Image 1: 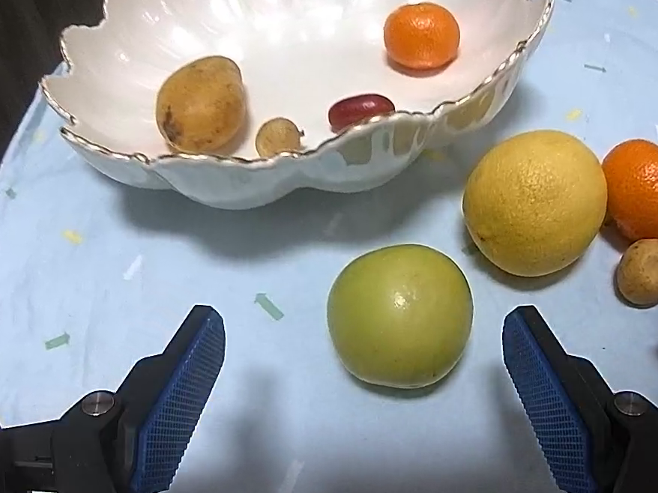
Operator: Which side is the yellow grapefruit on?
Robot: Right.
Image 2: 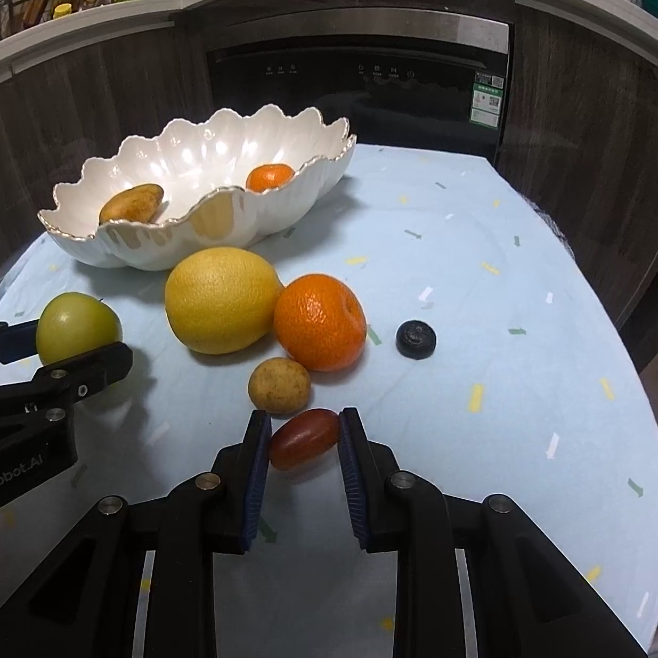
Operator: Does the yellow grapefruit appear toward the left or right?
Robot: Left.
